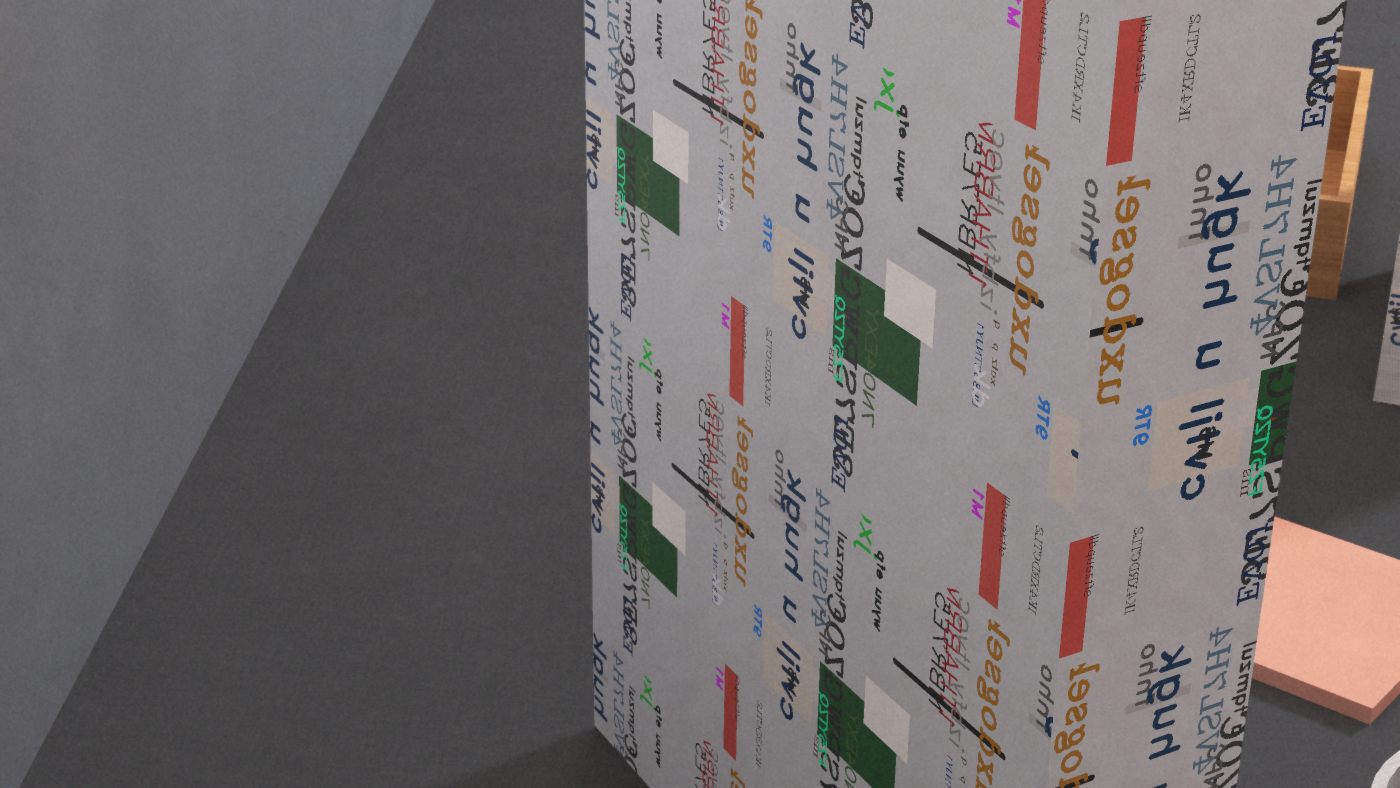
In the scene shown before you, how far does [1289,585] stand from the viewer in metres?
0.74

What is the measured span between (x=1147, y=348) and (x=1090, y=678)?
0.236 feet

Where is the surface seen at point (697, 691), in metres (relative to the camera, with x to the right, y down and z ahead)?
(-0.001, 0.079, 0.602)

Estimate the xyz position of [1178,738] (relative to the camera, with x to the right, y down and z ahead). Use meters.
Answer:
(0.100, 0.072, 0.476)

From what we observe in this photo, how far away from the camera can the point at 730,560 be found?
567 mm

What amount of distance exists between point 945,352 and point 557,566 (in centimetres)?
31.7

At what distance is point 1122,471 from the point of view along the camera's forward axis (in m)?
0.43

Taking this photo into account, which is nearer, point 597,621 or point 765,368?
point 765,368

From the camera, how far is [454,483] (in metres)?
0.80

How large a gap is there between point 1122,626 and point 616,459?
19.7cm

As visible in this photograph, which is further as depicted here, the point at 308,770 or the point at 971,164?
the point at 308,770

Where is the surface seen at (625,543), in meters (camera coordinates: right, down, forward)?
(-0.020, 0.041, 0.623)

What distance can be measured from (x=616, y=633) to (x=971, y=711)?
0.592 feet

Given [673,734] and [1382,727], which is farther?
[1382,727]

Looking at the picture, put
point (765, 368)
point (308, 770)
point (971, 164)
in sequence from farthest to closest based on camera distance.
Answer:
1. point (308, 770)
2. point (765, 368)
3. point (971, 164)

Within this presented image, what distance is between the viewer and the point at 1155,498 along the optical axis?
44.2 cm

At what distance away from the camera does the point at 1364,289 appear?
37.91 inches

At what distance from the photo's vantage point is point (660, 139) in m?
0.55

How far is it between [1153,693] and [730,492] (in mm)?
132

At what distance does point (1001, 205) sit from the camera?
0.43 metres

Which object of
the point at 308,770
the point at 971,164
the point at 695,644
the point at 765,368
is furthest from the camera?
the point at 308,770

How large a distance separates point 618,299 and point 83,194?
191 millimetres

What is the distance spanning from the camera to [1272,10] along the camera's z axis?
1.331ft
